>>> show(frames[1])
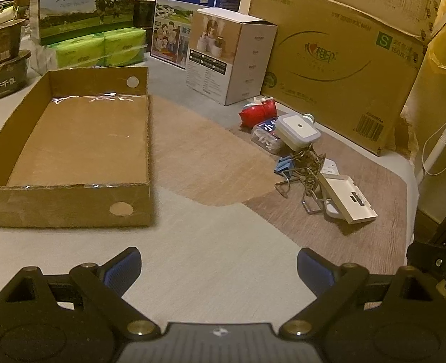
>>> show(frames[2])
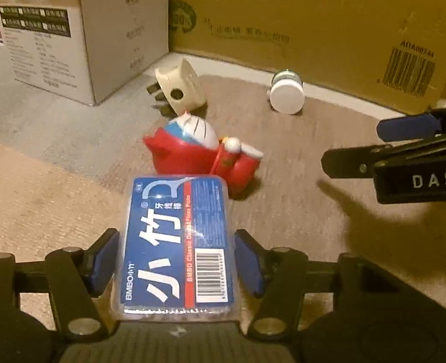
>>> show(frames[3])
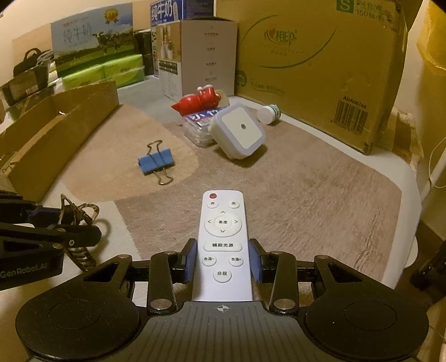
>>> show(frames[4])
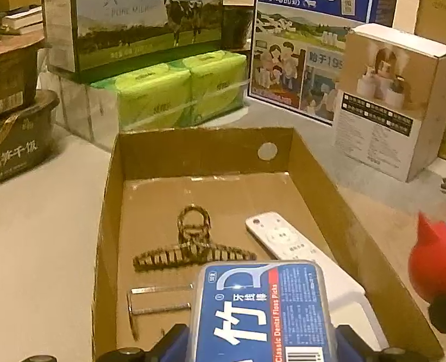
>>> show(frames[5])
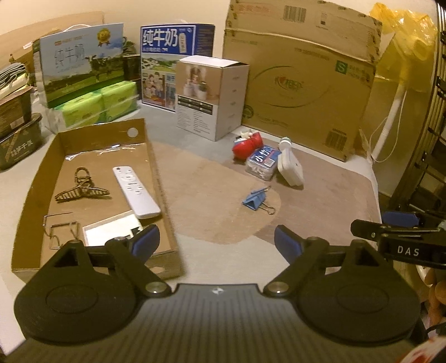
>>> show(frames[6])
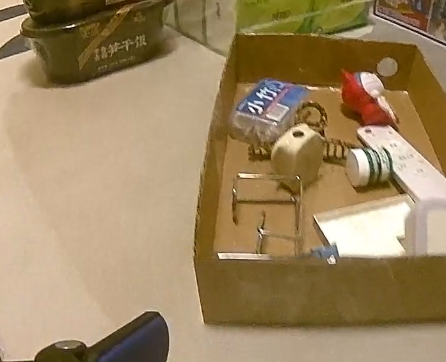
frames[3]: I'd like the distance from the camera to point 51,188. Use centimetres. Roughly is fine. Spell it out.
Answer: twenty-one centimetres
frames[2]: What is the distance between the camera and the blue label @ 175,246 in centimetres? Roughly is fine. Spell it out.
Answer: thirteen centimetres
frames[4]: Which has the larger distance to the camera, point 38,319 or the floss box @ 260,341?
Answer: point 38,319
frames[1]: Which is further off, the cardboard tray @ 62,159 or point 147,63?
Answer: point 147,63
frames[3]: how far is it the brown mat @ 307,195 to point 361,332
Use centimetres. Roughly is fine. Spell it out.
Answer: nineteen centimetres
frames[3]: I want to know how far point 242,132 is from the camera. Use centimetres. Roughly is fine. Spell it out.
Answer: twenty-five centimetres
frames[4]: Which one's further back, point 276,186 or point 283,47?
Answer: point 283,47
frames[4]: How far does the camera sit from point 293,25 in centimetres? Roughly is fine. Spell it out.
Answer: sixty-three centimetres
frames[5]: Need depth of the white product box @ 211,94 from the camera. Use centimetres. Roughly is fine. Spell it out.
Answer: forty-three centimetres
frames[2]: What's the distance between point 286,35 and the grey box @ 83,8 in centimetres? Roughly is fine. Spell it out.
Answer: twenty centimetres
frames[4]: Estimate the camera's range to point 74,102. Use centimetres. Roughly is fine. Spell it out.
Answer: fifty-six centimetres
